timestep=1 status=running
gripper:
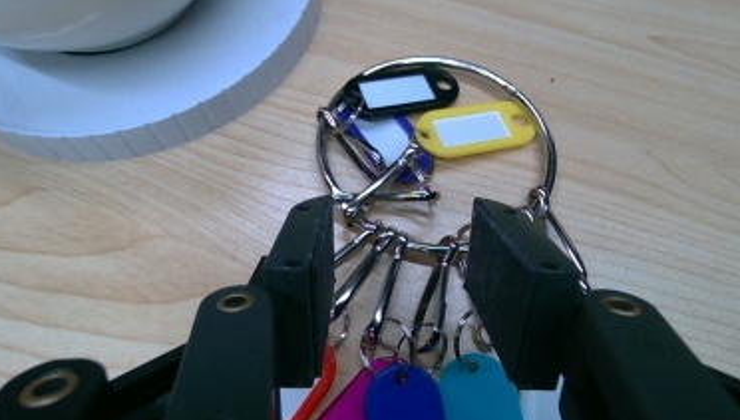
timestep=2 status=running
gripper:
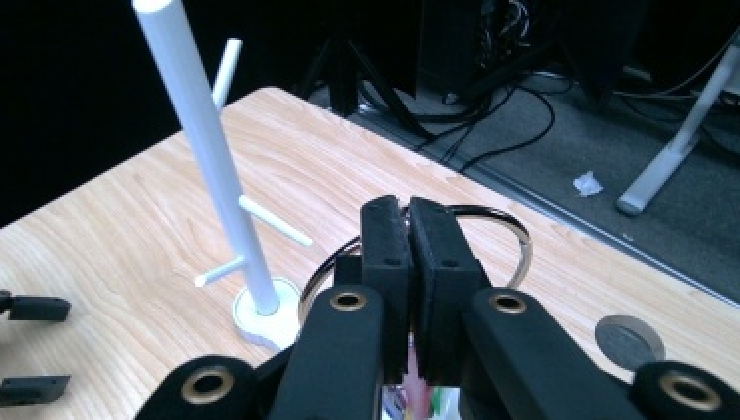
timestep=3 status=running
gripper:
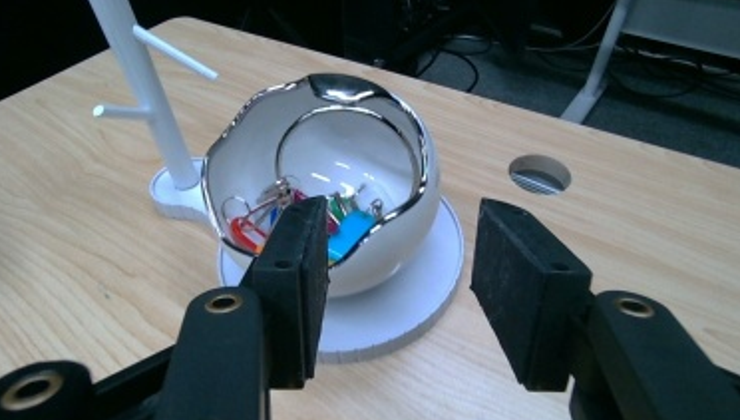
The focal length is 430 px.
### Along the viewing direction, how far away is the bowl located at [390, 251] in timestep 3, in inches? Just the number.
8.7

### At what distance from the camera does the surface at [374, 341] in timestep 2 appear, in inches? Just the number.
2.5

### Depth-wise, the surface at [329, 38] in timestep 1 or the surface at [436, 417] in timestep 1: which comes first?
surface at [436, 417] in timestep 1

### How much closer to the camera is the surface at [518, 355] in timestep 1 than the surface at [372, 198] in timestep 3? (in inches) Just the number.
8.6

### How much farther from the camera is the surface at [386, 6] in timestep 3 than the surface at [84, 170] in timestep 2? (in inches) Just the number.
20.5

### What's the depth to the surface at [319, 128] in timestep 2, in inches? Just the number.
21.9

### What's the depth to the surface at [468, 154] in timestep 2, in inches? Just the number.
59.4

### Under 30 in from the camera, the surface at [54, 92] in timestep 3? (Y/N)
Y

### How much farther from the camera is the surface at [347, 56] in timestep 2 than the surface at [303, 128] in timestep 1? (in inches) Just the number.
53.6

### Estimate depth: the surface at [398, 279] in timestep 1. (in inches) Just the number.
5.6

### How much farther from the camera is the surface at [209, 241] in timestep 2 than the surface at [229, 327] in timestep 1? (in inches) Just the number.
14.5

